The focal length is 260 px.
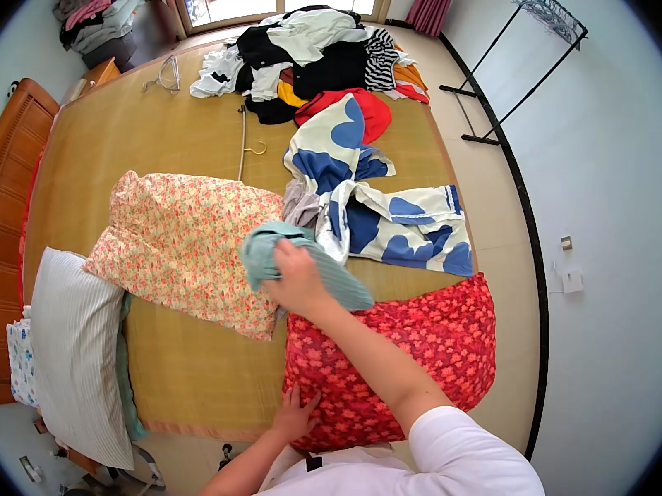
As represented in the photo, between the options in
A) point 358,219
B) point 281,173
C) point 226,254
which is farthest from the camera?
point 281,173

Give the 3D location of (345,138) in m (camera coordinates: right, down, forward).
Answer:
(0.044, -0.333, 0.721)

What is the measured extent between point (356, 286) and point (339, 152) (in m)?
0.419

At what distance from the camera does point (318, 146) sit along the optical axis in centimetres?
71.0

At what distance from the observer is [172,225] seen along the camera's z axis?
0.596 meters

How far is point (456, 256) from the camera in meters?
0.752

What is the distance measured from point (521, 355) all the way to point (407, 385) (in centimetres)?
194.8

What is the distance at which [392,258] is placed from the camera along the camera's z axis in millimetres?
708

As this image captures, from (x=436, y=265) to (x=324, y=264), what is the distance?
1.423 ft

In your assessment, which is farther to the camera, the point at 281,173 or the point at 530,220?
the point at 530,220

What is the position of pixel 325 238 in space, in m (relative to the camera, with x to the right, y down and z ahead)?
(-0.013, -0.021, 0.568)

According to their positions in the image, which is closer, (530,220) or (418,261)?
(418,261)

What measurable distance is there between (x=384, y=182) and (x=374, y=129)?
20.1cm

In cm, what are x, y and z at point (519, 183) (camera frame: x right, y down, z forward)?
(145.3, -49.9, 152.5)

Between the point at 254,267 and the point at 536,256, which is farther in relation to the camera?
the point at 536,256

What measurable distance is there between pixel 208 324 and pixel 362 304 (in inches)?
17.21

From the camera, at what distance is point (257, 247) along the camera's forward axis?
362 mm

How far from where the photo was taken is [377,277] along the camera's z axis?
0.739 meters

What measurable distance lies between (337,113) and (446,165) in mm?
448

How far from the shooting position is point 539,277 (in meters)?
1.399

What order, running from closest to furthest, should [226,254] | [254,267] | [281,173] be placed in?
[254,267]
[226,254]
[281,173]

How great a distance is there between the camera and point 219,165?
2.470 ft

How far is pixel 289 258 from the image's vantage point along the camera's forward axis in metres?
0.364
